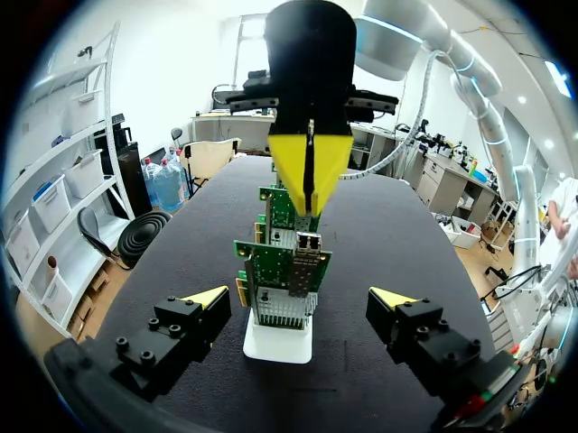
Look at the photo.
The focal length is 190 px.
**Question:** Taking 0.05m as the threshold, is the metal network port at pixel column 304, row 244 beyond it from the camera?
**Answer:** Yes

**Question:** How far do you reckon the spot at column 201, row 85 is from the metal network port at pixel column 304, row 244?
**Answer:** Around 3.222m

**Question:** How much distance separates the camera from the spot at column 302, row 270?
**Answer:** Around 0.117m

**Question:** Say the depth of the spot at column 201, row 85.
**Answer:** Around 2.079m

